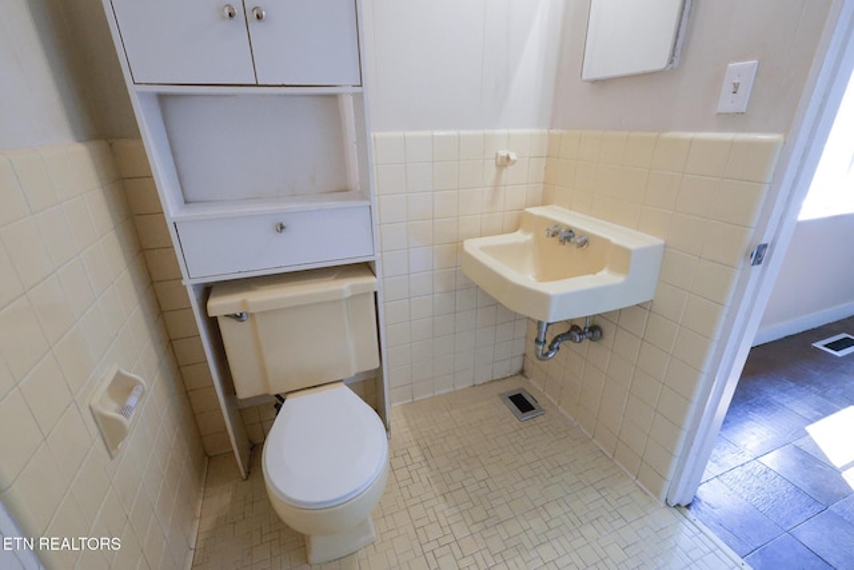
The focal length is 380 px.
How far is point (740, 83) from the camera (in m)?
0.945
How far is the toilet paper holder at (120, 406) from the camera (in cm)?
85.0
